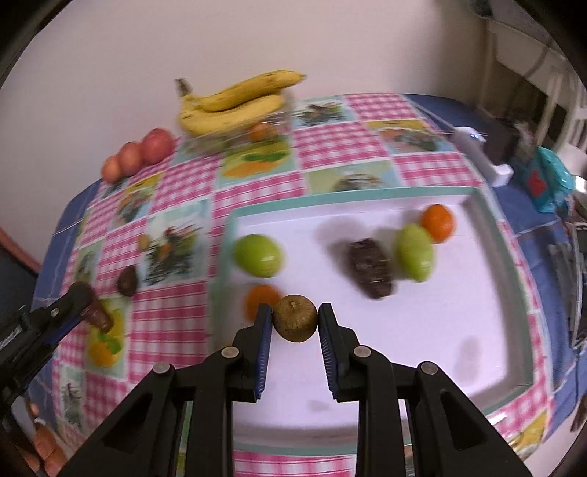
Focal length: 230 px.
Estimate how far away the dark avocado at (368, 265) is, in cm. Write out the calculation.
Actual size ≈ 5.3 cm
Opposite edges: (356, 241), (384, 297)
Size in the image = √((384 − 356)² + (297 − 241)²) = 63 px
Depth = focal length × actual size ÷ size in the image = 230 × 5.3 ÷ 63 = 19.3 cm
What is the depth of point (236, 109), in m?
0.292
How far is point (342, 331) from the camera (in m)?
0.093
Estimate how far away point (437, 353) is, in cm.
15.3
